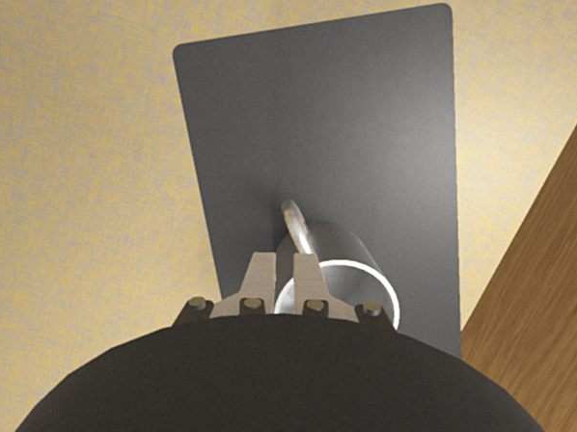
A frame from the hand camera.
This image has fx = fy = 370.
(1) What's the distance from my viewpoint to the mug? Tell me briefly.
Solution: Depth: 0.250 m.
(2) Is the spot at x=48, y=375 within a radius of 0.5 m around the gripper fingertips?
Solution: Yes.
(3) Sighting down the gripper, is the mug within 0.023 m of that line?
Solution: No.
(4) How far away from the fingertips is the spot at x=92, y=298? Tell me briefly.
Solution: About 0.268 m.
